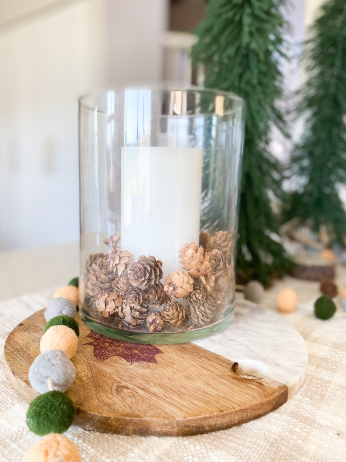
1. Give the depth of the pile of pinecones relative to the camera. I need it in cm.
45.9
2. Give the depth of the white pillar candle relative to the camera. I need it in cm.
47.6
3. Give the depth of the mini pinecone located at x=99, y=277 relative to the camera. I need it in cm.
48.5
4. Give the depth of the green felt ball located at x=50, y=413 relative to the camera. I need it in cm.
36.0
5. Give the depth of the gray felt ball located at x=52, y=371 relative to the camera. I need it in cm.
38.8
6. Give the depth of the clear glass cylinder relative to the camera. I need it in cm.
47.7
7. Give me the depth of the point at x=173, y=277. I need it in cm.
46.3
